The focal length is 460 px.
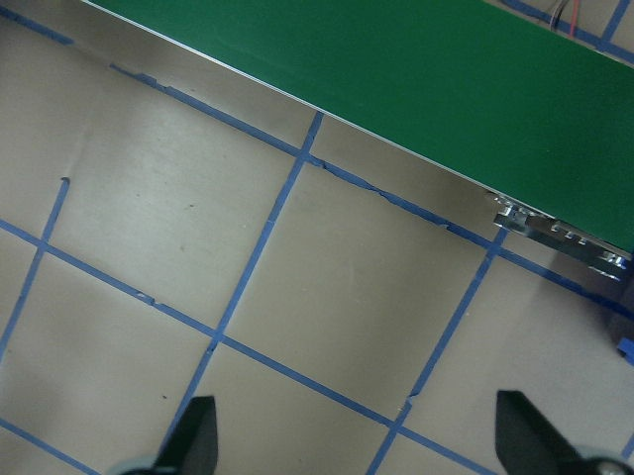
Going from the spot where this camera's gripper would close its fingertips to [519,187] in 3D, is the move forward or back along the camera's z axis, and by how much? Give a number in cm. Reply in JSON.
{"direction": "forward", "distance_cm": 27.3}

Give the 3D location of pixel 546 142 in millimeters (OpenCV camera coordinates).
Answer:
(211, -89, 426)

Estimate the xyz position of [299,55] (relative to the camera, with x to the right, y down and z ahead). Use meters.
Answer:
(-0.019, -0.174, 0.442)

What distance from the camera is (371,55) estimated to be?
435mm

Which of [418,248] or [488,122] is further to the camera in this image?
[418,248]

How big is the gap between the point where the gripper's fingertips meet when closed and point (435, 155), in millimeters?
325

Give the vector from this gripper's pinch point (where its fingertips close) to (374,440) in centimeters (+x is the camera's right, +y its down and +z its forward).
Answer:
(5.5, 18.6, 39.1)

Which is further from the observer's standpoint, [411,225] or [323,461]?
[323,461]

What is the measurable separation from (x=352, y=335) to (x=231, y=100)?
30.6 centimetres

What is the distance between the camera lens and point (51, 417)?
1.958ft

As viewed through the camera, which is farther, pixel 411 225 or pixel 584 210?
pixel 411 225

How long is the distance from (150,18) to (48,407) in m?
0.496

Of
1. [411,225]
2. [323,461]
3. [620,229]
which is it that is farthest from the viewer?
[323,461]

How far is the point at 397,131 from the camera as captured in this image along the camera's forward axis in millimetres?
439

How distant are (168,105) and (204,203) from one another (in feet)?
0.394

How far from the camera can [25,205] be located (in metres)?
0.568

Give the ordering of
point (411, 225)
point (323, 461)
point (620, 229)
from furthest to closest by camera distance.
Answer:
point (323, 461) → point (411, 225) → point (620, 229)

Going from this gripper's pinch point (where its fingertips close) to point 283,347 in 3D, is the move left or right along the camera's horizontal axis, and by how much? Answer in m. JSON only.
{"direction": "left", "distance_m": 0.054}

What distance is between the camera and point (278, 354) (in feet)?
1.815

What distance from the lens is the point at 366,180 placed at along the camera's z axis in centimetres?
51.9

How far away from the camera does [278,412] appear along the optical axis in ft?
1.840

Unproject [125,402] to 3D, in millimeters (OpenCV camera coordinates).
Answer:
(-245, 209, 582)

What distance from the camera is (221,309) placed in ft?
1.821

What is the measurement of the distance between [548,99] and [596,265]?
0.538ft

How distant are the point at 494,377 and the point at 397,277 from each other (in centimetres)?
16.0

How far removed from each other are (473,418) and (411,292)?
0.165 metres

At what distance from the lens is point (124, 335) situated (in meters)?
0.573
